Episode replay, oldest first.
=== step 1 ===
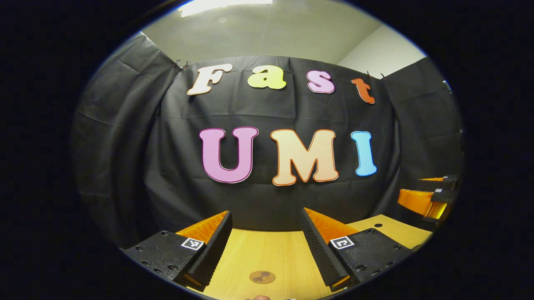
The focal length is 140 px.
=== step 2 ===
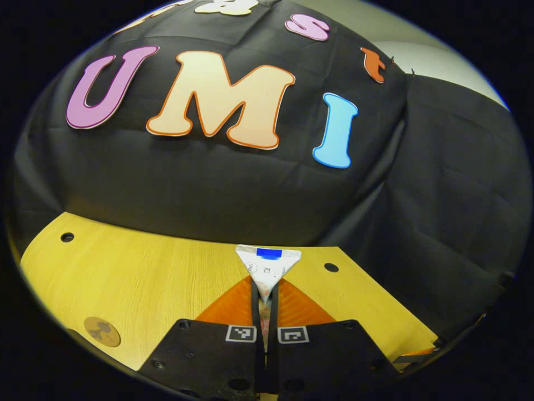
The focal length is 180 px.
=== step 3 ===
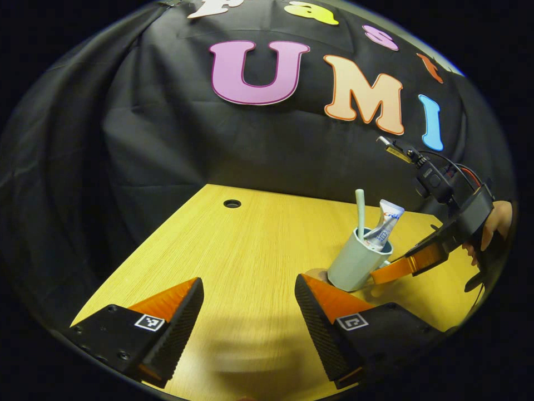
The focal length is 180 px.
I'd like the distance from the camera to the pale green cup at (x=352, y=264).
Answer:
23.0 centimeters or so.
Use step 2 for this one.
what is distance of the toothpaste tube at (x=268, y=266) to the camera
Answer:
The camera is 12.9 centimeters from the toothpaste tube at (x=268, y=266).
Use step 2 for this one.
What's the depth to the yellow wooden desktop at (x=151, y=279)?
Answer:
Looks like 30.3 centimeters.
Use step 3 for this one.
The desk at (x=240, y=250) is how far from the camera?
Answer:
Its depth is about 33.2 centimeters.
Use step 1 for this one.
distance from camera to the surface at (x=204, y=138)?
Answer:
Roughly 63.6 centimeters from the viewpoint.
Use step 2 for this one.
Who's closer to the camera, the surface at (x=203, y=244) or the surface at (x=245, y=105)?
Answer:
Pretty sure it's the surface at (x=245, y=105).
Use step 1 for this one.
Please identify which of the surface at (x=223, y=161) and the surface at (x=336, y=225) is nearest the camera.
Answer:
The closer one is the surface at (x=336, y=225).
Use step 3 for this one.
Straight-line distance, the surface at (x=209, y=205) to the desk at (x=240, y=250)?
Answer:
The distance is about 20.9 centimeters.
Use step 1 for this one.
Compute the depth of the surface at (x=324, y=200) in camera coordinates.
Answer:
That's 59.8 centimeters.
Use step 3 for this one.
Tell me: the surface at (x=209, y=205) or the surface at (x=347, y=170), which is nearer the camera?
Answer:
That would be the surface at (x=209, y=205).
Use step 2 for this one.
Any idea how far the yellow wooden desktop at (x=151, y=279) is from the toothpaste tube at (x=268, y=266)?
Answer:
Estimated: 34.3 centimeters.
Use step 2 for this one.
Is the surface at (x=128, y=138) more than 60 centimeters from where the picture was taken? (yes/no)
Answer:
No.
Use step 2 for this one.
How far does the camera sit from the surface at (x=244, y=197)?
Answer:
Around 49.6 centimeters.
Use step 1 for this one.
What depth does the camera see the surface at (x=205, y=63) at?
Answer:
Somewhere near 78.3 centimeters.
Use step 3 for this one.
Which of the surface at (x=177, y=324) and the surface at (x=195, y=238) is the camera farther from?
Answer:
The surface at (x=195, y=238) is farther.
